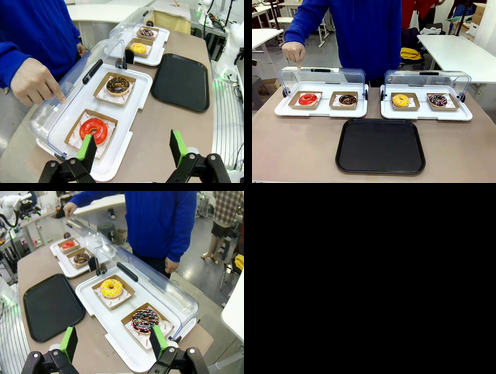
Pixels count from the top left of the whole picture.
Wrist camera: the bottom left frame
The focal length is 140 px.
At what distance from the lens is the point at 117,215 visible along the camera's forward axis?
8.560 ft

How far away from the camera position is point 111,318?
1.745 feet

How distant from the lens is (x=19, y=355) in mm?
453

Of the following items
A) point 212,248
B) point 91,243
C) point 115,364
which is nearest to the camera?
point 115,364

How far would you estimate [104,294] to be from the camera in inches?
23.18

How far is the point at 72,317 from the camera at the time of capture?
571 mm

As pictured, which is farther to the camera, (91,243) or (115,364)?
(91,243)

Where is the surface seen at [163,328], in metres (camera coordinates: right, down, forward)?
(0.148, 0.142, 0.446)

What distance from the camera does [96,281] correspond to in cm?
68.2

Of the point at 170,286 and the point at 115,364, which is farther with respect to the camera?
the point at 170,286

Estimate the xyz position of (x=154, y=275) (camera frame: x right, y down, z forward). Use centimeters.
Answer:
(15.4, -5.3, 61.2)

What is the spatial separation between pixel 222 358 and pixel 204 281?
3.436 feet

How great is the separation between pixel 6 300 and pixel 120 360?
75.8cm

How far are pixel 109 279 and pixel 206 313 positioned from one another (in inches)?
50.63

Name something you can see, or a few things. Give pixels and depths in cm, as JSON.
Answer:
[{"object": "red-glazed donut", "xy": [68, 245], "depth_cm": 90.5}, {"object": "black tray", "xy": [51, 306], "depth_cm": 61.5}]

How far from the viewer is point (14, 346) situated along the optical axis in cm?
48.3

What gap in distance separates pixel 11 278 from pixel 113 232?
1804 millimetres

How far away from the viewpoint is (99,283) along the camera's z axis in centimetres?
64.6
